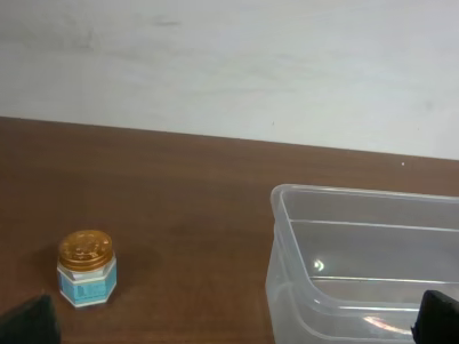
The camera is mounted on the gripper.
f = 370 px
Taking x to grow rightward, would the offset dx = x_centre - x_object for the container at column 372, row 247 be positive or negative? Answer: negative
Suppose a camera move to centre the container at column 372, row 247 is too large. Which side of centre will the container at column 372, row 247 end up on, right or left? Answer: left
